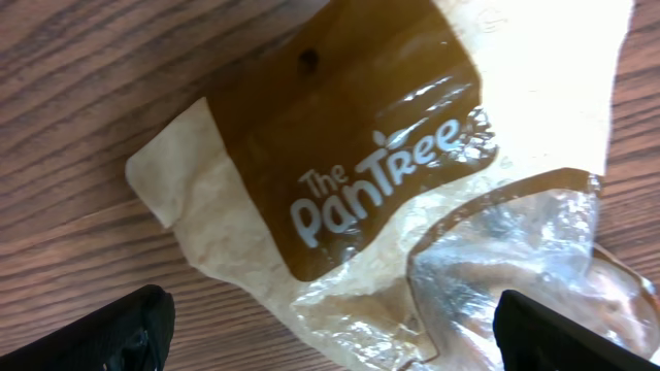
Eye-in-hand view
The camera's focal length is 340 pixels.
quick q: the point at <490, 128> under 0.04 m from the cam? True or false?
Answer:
false
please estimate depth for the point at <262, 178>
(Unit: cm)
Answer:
9.9 cm or so.
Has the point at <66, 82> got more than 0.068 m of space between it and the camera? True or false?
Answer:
true
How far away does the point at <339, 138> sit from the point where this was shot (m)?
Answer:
Roughly 0.091 m.
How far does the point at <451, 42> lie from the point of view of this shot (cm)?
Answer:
It's about 8.5 cm away.
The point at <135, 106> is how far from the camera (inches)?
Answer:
4.3 in.
